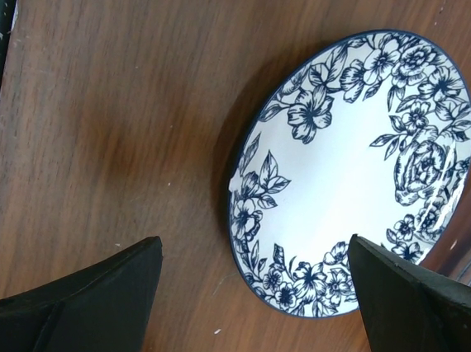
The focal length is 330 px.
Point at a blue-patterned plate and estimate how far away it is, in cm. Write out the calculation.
Position in the image: (358, 147)
Edges: (284, 311), (416, 36)
Size in pixels = sqrt((416 - 284)^2 + (311 - 36)^2) = 305 px
Actual size ≈ 20.7 cm
Distance = focal length * actual size / size in pixels = 330 * 20.7 / 305 = 22.4 cm
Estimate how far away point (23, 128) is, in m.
0.157
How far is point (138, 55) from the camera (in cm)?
16.6
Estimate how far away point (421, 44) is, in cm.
20.6
